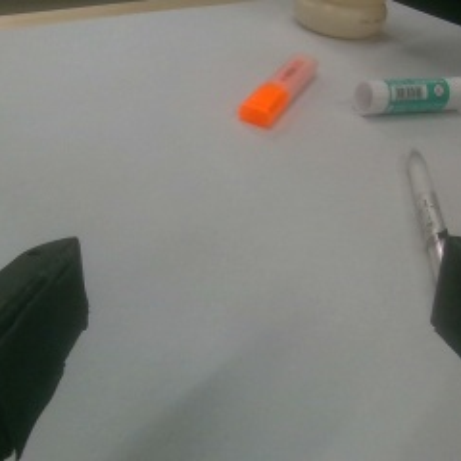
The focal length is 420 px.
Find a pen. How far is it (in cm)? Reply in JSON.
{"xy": [427, 204], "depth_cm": 23.6}
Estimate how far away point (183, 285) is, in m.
0.18
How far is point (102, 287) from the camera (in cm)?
17.8
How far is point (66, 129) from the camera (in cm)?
26.1
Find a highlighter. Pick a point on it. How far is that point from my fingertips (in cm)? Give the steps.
Where the fingertips would meet: pixel (254, 258), depth ≈ 11.4 cm
Highlighter: pixel (262, 108), depth ≈ 28.5 cm
Forward = object depth − fingertip depth = 28.5 − 11.4 = 17.1 cm
Right of the fingertips ≈ 2.0 cm
Down from the fingertips ≈ -9.1 cm
Total distance = √(forward² + right² + down²) = √(17.1² + 2.0² + (-9.1)²) = 19.5 cm
